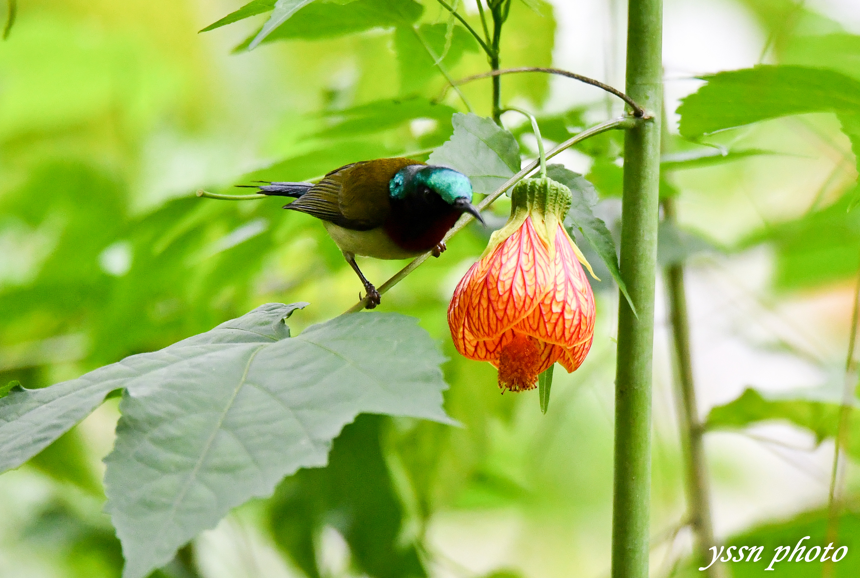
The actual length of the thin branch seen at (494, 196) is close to 11.9 cm.
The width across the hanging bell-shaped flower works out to 4.8 cm.
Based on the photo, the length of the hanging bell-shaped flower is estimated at 7.6 cm.
